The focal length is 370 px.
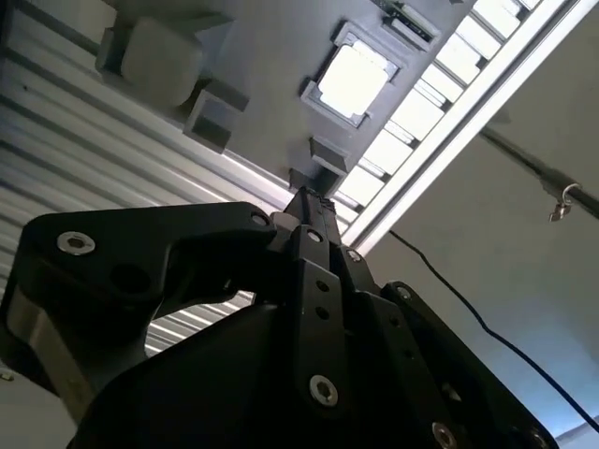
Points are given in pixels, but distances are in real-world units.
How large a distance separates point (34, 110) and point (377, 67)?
28.3cm

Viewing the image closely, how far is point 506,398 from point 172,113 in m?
0.299

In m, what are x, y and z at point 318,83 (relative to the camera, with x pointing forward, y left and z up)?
(0.282, -0.015, 0.107)

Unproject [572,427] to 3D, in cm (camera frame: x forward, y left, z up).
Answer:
(210.0, -156.4, -116.3)

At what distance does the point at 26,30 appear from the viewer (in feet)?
0.904

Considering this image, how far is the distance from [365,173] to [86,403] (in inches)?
12.08

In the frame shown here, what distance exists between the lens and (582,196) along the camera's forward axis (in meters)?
0.424

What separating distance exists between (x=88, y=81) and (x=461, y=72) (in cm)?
30.1

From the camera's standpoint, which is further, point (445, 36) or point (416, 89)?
point (416, 89)

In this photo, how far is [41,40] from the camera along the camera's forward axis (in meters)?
0.279

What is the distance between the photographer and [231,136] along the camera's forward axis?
0.315 metres

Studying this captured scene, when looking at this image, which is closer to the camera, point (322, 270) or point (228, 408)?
point (228, 408)

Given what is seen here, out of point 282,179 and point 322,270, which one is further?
point 282,179

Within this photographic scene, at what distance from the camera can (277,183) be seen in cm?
34.7

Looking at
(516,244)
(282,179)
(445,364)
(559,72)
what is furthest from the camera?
(516,244)

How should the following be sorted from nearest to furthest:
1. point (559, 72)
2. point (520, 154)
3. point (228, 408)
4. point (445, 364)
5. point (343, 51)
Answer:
point (228, 408)
point (445, 364)
point (343, 51)
point (520, 154)
point (559, 72)

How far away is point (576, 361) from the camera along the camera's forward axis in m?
1.783

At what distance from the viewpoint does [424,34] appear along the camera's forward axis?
0.835 ft

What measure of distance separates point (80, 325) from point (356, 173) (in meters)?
0.297

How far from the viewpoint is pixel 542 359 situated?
1.765m

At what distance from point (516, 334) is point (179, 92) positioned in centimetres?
190.7

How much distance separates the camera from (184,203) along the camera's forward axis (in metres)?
0.357

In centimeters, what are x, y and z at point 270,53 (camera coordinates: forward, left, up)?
(28.1, 2.1, 13.0)
